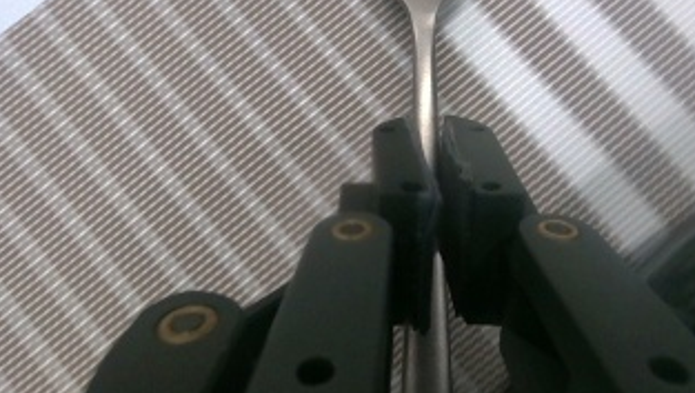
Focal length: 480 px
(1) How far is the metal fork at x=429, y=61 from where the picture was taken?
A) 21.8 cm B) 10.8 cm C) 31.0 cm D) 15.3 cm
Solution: B
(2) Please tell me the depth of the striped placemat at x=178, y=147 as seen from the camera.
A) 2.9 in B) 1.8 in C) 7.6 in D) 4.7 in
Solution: D
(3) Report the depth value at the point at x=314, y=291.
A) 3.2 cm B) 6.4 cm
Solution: B
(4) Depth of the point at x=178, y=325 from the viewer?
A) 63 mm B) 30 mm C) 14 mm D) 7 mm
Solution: A
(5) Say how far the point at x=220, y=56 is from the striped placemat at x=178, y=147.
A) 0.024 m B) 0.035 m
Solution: A
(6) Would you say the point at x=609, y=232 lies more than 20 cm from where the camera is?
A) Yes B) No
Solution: B
